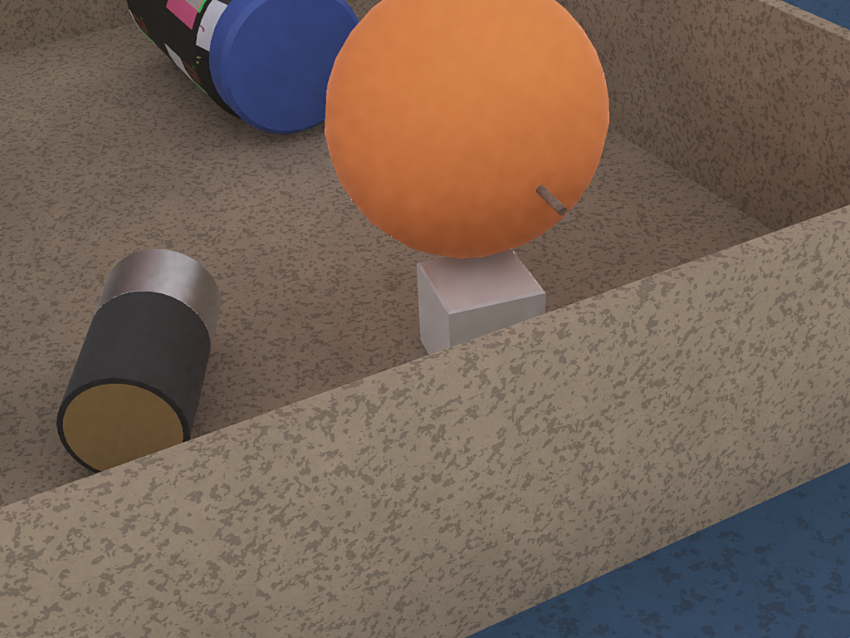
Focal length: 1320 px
The estimated depth of the spot at x=81, y=169 from the camera is forty-eight centimetres.
Of the battery at x=141, y=361 and the spot at x=31, y=272, the camera is farther from the spot at x=31, y=272.
Comparing how far the spot at x=598, y=37 and the spot at x=800, y=613 are from the camera, the farther is the spot at x=598, y=37.
The depth of the spot at x=820, y=90 is thirty-nine centimetres.
In this image, the depth of the spot at x=62, y=282 is roughly forty-two centimetres.
The distance between the lens and the spot at x=79, y=250 is forty-four centimetres.
